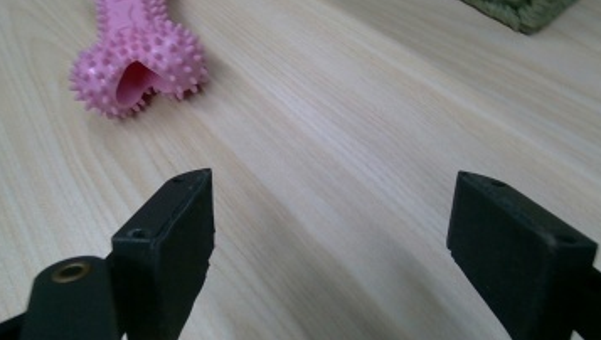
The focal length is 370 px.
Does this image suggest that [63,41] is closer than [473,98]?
No

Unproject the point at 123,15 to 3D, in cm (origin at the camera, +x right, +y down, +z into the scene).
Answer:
(-8.0, -6.9, 16.2)

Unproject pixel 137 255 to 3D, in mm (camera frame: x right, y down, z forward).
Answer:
(-28, 15, 63)

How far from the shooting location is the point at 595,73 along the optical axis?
0.499 ft

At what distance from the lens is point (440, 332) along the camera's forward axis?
116mm

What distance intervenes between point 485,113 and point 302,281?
0.327 ft

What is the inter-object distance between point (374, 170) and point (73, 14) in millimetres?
199

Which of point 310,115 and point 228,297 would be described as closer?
point 228,297

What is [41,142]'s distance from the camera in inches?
6.69

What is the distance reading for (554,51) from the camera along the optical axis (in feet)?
0.523

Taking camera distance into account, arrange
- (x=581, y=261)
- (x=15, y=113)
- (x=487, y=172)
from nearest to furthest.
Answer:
(x=581, y=261) < (x=487, y=172) < (x=15, y=113)

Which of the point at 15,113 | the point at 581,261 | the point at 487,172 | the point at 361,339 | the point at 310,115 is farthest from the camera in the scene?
the point at 15,113

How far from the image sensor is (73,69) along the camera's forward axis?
0.154m

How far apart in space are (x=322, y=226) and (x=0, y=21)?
234 millimetres

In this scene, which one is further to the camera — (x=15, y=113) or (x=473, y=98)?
(x=15, y=113)

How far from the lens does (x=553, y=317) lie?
0.067 metres

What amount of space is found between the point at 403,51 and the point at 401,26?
1.7 cm

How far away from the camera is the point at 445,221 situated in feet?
0.432

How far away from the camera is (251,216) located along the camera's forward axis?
0.462 ft

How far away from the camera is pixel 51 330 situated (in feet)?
0.163

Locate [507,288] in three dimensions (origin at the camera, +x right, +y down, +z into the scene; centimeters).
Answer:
(4.2, 2.4, 7.4)

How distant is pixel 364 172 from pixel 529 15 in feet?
0.334

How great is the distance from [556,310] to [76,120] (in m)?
0.194
